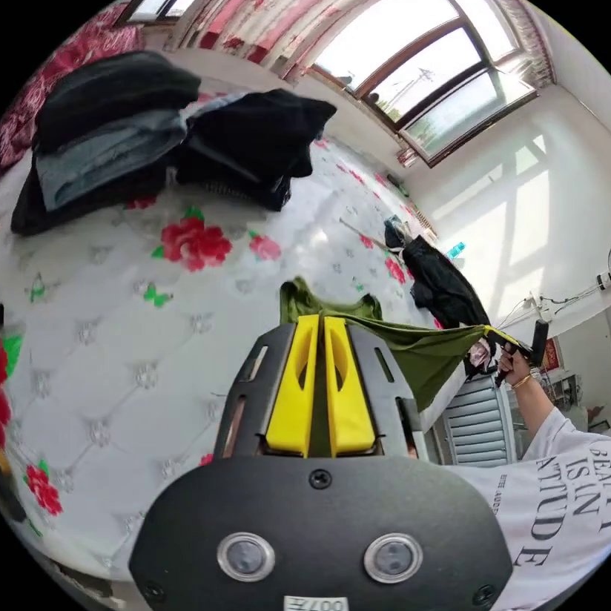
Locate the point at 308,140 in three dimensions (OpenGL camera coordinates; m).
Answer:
(-0.001, 0.378, -0.395)

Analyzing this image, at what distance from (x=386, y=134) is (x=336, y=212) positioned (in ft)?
4.995

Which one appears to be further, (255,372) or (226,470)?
(255,372)

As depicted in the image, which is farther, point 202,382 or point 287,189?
point 287,189

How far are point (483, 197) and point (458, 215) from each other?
31.7 centimetres

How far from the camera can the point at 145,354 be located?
0.267m

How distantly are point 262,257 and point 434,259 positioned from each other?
3.127ft

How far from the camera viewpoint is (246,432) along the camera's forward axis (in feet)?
0.202

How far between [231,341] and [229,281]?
124 mm

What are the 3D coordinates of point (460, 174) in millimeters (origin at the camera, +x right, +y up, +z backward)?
(1495, 1345, -1479)

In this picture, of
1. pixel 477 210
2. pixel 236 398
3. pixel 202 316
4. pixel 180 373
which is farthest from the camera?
pixel 477 210

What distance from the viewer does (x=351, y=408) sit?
0.068 m

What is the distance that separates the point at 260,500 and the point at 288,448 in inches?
0.85

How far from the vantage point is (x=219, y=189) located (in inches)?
18.90

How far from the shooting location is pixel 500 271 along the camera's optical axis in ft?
4.308

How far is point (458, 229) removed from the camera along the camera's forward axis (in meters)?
1.610

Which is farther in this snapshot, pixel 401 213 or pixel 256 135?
pixel 401 213

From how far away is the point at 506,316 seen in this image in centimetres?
127.6

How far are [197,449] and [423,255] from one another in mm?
1165

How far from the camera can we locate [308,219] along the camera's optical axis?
66.1 cm

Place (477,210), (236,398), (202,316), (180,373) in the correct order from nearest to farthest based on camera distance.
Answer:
(236,398) → (180,373) → (202,316) → (477,210)

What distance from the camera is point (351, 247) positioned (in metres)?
0.726

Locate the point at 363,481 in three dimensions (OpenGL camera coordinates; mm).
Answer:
(14, -47, -42)
